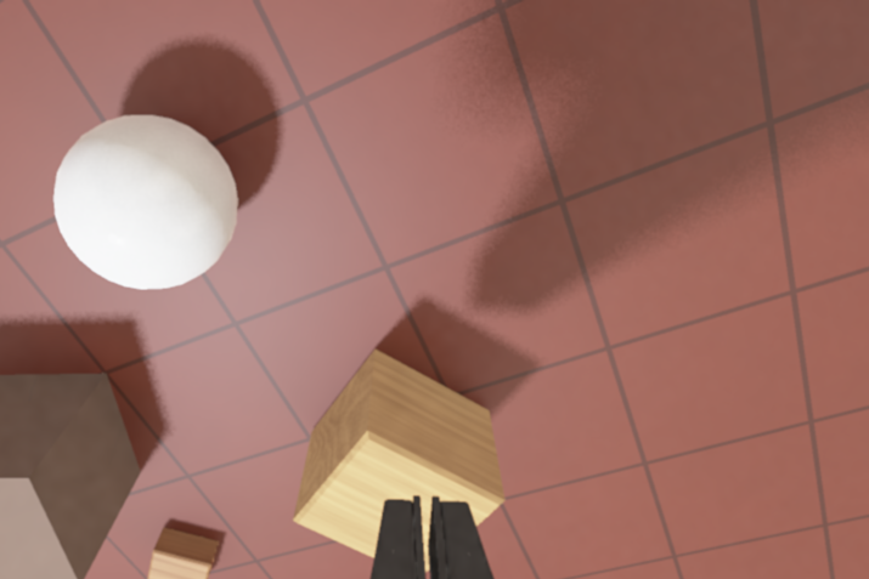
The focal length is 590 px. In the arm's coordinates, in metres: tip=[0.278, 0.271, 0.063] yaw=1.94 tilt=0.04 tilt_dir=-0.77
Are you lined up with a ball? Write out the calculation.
Ball: pixel (146, 202)
Spot straight below the gripper: (420, 367)
Offset right in the picture ≈ -0.059 m
Offset up in the picture ≈ 0.066 m
Picture right, in the arm's axes = (cos(yaw), sin(yaw)) = (cos(1.94), sin(1.94)) = (-0.361, 0.933)
Picture up, in the arm's axes = (-sin(yaw), cos(yaw)) = (-0.933, -0.361)
Move = offset right × picture right + offset up × picture up = -0.059 × (-0.361, 0.933) + 0.066 × (-0.933, -0.361) = (-0.040, -0.079) m
New position = tip + move = (0.278, 0.271) + (-0.040, -0.079) = (0.238, 0.192) m
Distance to move = √((-0.040)² + (-0.079)²) = 0.089 m
Lined up (within 0.02 m)? 0.089 ≥ 0.02, so no
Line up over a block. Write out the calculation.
Block: pixel (395, 454)
Spot straight below the gripper: (420, 367)
Offset right in the picture ≈ -0.007 m
Offset up in the picture ≈ 0.001 m
Picture right, in the arm's axes = (cos(yaw), sin(yaw)) = (cos(1.94), sin(1.94)) = (-0.361, 0.933)
Picture up, in the arm's axes = (-sin(yaw), cos(yaw)) = (-0.933, -0.361)
Move = offset right × picture right + offset up × picture up = -0.007 × (-0.361, 0.933) + 0.001 × (-0.933, -0.361) = (0.002, -0.007) m
New position = tip + move = (0.278, 0.271) + (0.002, -0.007) = (0.280, 0.264) m
Distance to move = √(0.002² + (-0.007)²) = 0.007 m
Already lined up (within 0.02 m)? 0.007 < 0.02, so yes
